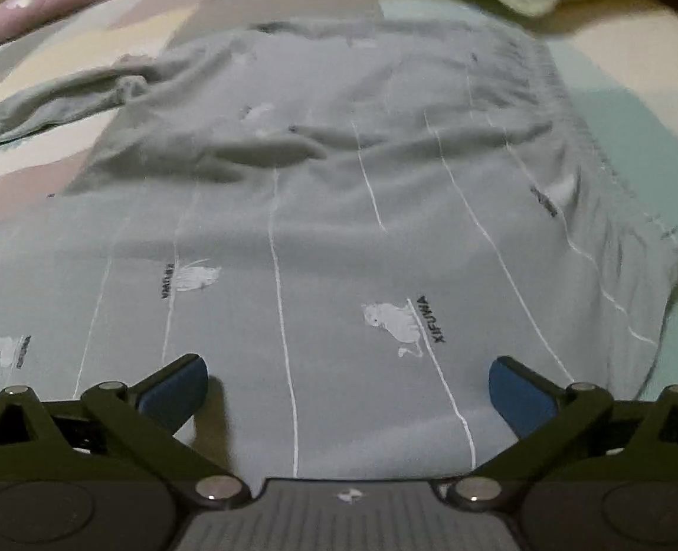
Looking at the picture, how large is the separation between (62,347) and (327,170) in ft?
0.515

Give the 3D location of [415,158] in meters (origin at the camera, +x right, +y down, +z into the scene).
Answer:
(0.039, -0.060, 0.220)

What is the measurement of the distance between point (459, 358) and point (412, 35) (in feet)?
0.973

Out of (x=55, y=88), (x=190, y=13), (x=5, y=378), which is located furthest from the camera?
(x=190, y=13)

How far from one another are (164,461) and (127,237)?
170 mm

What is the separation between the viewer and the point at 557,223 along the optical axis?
0.181 m

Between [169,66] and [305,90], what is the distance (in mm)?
150

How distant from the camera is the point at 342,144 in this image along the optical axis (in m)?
0.232

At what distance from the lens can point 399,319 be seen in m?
0.165

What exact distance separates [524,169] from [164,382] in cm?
18.8

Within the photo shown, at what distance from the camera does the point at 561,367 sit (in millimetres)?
143

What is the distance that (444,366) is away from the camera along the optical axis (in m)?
0.151

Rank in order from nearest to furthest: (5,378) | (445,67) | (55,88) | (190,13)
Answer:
(5,378), (445,67), (55,88), (190,13)

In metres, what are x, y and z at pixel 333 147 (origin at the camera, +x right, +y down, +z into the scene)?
(-0.004, -0.069, 0.231)

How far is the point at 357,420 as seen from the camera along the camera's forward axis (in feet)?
0.466

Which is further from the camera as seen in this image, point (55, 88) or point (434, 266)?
point (55, 88)

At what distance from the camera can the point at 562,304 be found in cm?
15.8

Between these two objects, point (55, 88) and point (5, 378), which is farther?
point (55, 88)

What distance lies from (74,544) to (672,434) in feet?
0.363

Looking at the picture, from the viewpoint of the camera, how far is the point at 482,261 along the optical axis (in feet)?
0.578

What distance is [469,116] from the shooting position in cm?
23.5

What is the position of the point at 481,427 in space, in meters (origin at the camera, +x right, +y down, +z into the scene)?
(0.047, 0.051, 0.135)
